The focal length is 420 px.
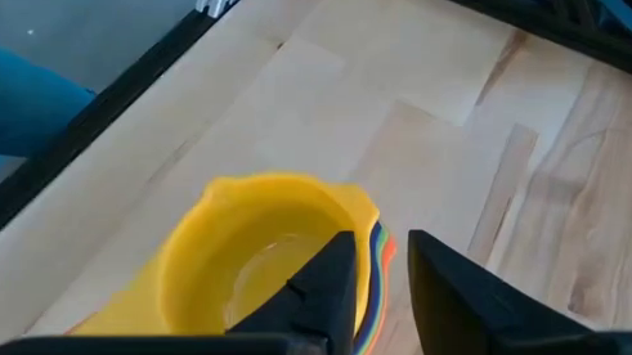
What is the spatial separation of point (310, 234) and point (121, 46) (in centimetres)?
144.6

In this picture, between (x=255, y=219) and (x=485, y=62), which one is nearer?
(x=255, y=219)

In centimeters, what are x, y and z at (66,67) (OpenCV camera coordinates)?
(-78.0, -34.5, 135.8)

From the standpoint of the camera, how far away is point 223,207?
159mm

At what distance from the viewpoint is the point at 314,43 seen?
288mm

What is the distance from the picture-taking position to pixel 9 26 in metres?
1.456

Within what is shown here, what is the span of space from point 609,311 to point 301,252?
0.521ft

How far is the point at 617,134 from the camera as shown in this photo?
0.249 meters

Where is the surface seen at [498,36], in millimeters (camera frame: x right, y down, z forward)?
(132, -102, 290)

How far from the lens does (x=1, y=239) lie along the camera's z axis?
0.224m

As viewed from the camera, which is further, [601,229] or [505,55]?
[505,55]

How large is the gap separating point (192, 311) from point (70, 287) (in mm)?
96

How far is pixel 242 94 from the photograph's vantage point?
26.8 cm

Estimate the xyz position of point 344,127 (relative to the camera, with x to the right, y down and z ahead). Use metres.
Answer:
(0.018, -0.030, 0.254)

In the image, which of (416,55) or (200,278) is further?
(416,55)

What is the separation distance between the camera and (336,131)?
0.830 ft

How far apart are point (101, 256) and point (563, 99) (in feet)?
0.949

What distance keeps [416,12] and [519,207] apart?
0.164 meters

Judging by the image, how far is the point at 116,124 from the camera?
0.258 metres

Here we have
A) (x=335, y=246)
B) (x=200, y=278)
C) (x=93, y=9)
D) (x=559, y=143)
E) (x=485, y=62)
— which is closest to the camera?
(x=335, y=246)

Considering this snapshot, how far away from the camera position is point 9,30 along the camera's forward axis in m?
1.445

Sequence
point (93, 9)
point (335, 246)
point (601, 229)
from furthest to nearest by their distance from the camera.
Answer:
point (93, 9) → point (601, 229) → point (335, 246)

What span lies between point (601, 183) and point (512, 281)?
87mm
